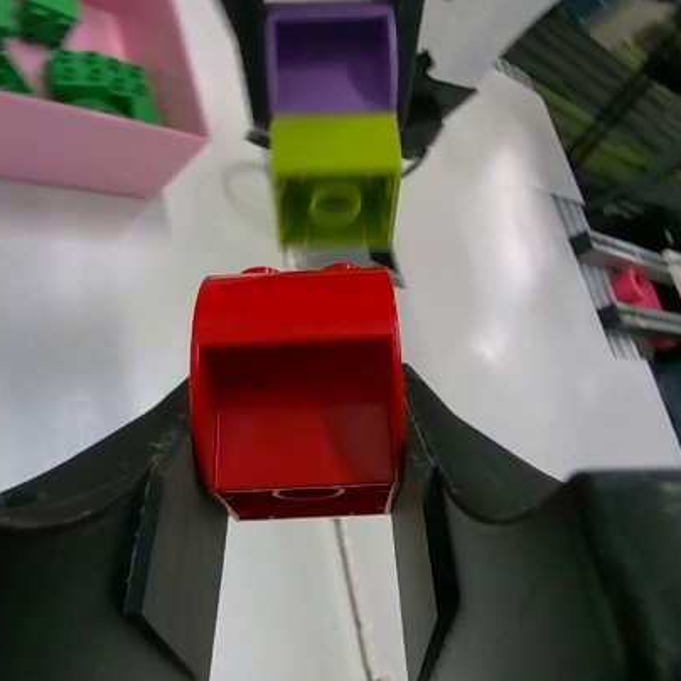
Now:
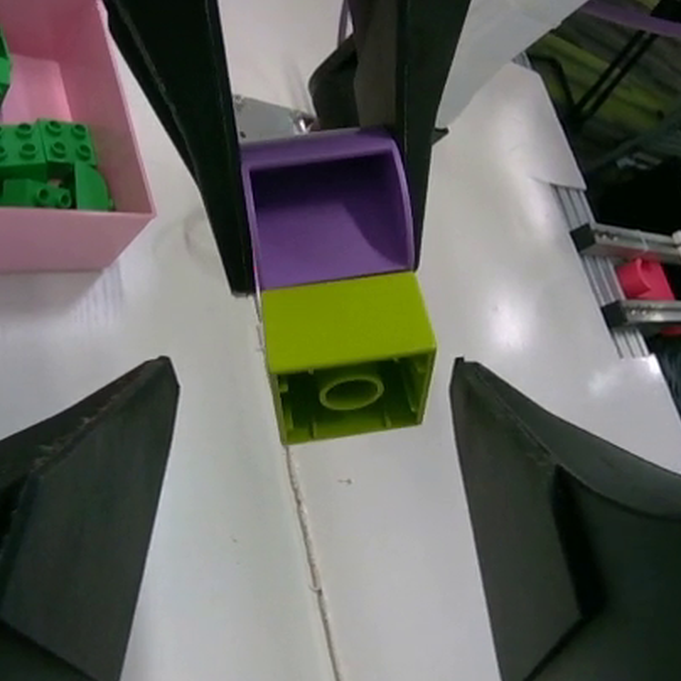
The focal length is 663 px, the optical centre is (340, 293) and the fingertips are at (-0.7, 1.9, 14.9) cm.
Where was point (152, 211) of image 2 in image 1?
[202, 134]
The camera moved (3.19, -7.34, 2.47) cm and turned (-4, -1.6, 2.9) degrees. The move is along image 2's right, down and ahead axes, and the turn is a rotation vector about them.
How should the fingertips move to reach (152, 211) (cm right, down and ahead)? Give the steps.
Same point in image 1: (202, 134)
Lens distortion: small
With the camera's turn undone = (202, 134) rotated by (4, 1.6, -2.9) degrees = (210, 92)
Shift in y = 92 - 211 = -119 px
Pixels from centre = 92 - 293 = -201 px
Depth = (focal length * move down - pixels from centre * move ahead) / shift = (663 * (-7.34) - (-201) * 2.47) / (-119) = (-4866.42 - (-496.47)) / (-119) = -4369.95 / (-119) = 36.7 cm
Right of the camera = (x - centre x) * depth / focal length = (152 - 340) * 36.7 / 663 = -10.4 cm
Down from the camera = (y - centre y) * depth / focal length = (211 - 293) * 36.7 / 663 = -4.5 cm
From the fingertips = (right, down, depth) - fingertips = (-10.4, -4.5, 36.7) - (-0.7, 1.9, 14.9) = (-9.7, -6.4, 21.8) cm
Is that point where the fingertips would close? no
